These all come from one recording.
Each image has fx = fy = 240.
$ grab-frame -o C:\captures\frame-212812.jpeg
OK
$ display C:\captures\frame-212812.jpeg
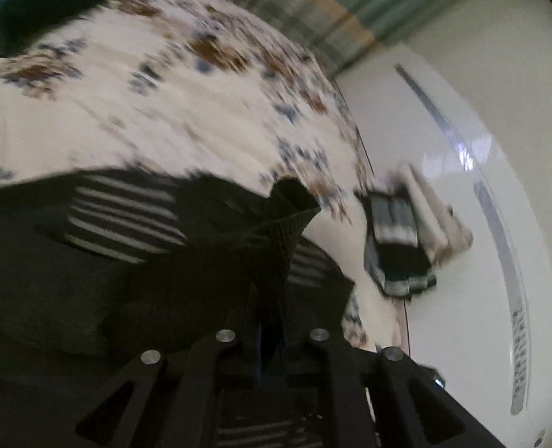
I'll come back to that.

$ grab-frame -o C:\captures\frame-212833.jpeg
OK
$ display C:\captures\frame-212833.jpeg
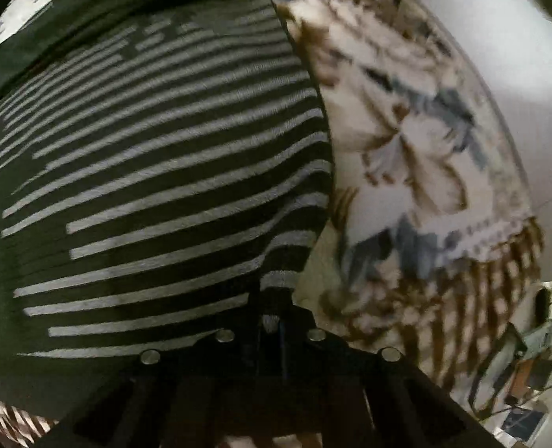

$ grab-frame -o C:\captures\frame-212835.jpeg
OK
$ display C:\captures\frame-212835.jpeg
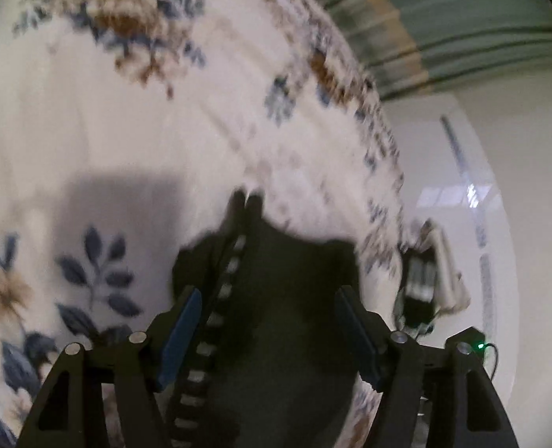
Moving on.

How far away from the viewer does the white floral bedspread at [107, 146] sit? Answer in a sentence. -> From where the picture was taken, the white floral bedspread at [107, 146] is about 12.6 centimetres away.
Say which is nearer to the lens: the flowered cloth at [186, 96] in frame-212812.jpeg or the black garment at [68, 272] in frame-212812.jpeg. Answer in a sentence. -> Between the flowered cloth at [186, 96] in frame-212812.jpeg and the black garment at [68, 272] in frame-212812.jpeg, the one closer to the camera is the black garment.
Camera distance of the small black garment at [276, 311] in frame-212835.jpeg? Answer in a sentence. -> Measured from the camera, the small black garment at [276, 311] in frame-212835.jpeg is 21.9 centimetres away.
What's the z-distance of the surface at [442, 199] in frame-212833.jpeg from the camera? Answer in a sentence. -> By my estimate, the surface at [442, 199] in frame-212833.jpeg is 14.4 centimetres from the camera.
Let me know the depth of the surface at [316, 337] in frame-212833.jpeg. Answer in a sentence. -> The camera sees the surface at [316, 337] in frame-212833.jpeg at a depth of 8.0 centimetres.
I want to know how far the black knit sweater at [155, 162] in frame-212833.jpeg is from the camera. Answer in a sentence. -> Measured from the camera, the black knit sweater at [155, 162] in frame-212833.jpeg is 11.8 centimetres away.
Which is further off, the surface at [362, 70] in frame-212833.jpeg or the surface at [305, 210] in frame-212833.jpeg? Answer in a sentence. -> Of the pair the surface at [362, 70] in frame-212833.jpeg and the surface at [305, 210] in frame-212833.jpeg, the one farther out is the surface at [362, 70] in frame-212833.jpeg.
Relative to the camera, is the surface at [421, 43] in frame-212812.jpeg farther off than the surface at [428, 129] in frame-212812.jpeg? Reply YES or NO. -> YES.
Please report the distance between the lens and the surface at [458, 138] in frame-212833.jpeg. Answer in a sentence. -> The surface at [458, 138] in frame-212833.jpeg has a depth from the camera of 16.2 centimetres.
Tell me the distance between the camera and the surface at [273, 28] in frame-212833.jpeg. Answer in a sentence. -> The camera is separated from the surface at [273, 28] in frame-212833.jpeg by 14.5 centimetres.
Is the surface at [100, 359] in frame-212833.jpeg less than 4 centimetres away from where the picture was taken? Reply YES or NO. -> NO.
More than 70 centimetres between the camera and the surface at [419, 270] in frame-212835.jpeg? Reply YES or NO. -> NO.
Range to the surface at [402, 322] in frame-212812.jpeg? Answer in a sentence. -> From the lens, the surface at [402, 322] in frame-212812.jpeg is about 51.4 centimetres away.
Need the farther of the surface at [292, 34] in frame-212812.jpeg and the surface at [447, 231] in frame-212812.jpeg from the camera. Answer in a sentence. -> Comparing the surface at [447, 231] in frame-212812.jpeg and the surface at [292, 34] in frame-212812.jpeg, the more distant object is the surface at [292, 34] in frame-212812.jpeg.
